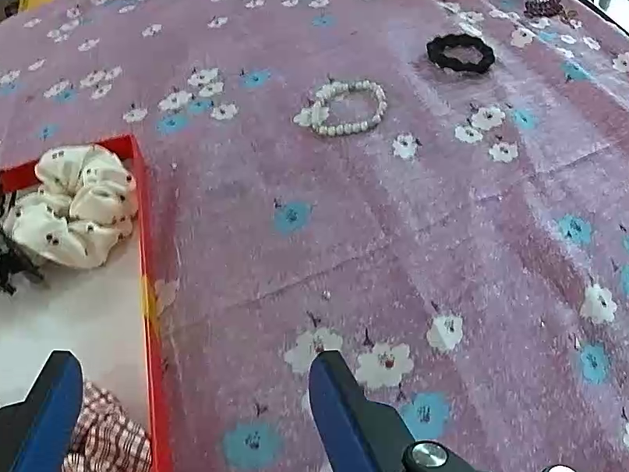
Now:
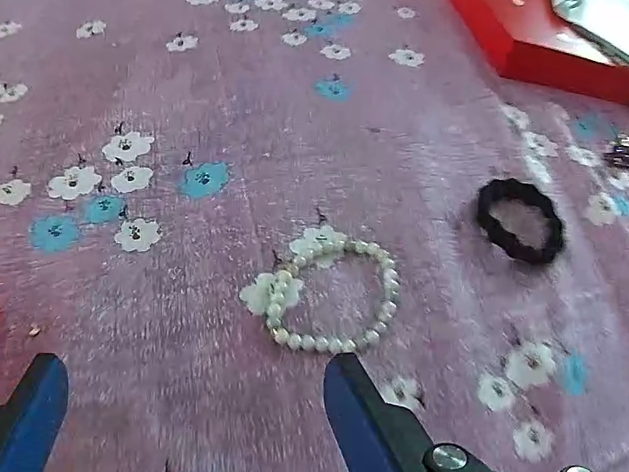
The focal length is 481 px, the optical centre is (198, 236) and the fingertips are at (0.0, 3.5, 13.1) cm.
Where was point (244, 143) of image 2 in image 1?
[275, 57]
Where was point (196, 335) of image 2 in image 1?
[274, 142]
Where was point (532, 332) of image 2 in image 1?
[484, 103]
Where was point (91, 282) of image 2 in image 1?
[203, 137]
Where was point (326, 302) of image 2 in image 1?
[345, 112]
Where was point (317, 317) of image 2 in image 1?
[342, 119]
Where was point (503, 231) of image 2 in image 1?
[449, 58]
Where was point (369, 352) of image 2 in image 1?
[378, 127]
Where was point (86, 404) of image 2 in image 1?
[218, 187]
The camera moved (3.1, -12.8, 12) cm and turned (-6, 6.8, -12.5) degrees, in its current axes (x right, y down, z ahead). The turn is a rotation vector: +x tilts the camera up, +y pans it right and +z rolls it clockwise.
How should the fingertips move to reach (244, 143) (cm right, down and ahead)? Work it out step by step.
Match in image 1: (275, 57)
Lens distortion: too large to triangulate
Estimated depth ≈ 25.7 cm
Right of the camera = (x - centre x) * depth / focal length = (244 - 198) * 25.7 / 481 = 2.5 cm
Down from the camera = (y - centre y) * depth / focal length = (143 - 236) * 25.7 / 481 = -5.0 cm
Offset = (right, down, depth) - fingertips = (2.5, -5.0, 25.7) - (0.0, 3.5, 13.1) = (2.5, -8.5, 12.6) cm
Between the fingers? no
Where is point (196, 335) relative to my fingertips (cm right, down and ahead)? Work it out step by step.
Match in image 1: (274, 142)
Lens distortion: small
Corrected for the turn = (274, 142) rotated by (6, -6.8, 12.5) degrees = (242, 103)
Parallax in y = 103 - 335 = -232 px
Pixels from centre = 103 - 236 = -133 px
Depth = (focal length * move down - pixels from centre * move ahead) / parallax = (481 * (-12.8) - (-133) * 12) / (-232) = (-6156.8 - (-1596)) / (-232) = -4560.8 / (-232) = 19.7 cm
Right of the camera = (x - centre x) * depth / focal length = (196 - 198) * 19.7 / 481 = -0.1 cm
Down from the camera = (y - centre y) * depth / focal length = (335 - 236) * 19.7 / 481 = 4.1 cm
Offset = (right, down, depth) - fingertips = (-0.1, 4.1, 19.7) - (0.0, 3.5, 13.1) = (-0.1, 0.6, 6.6) cm
Between the fingers? no
